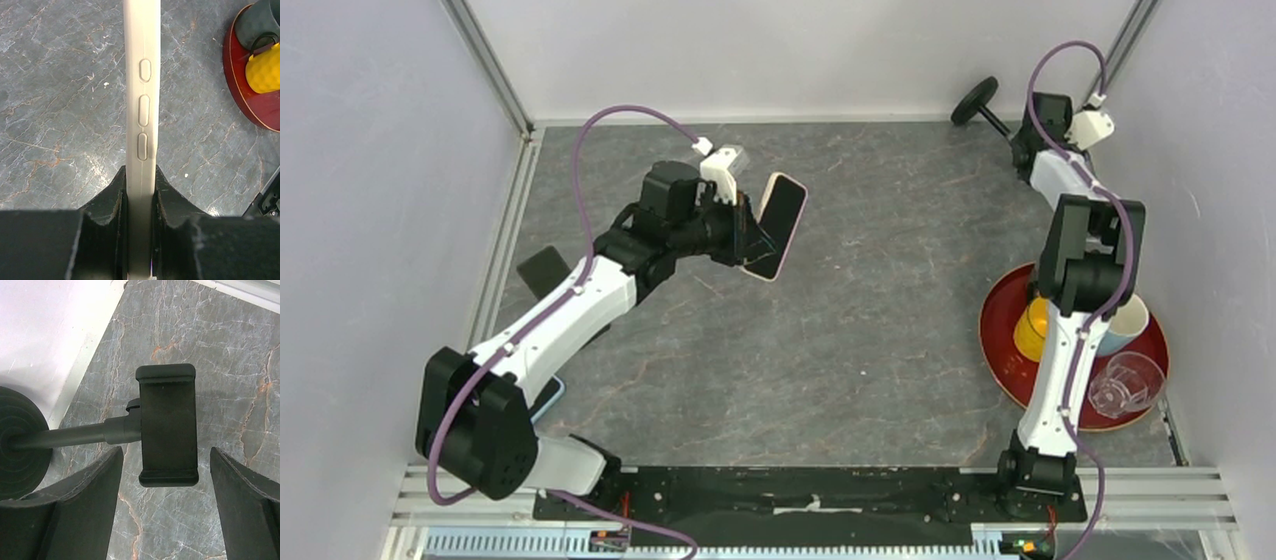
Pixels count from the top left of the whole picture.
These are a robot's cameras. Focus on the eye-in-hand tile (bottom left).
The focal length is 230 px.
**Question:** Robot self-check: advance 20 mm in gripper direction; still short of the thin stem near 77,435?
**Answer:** Yes.

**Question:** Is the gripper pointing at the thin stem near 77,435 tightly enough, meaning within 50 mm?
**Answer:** No.

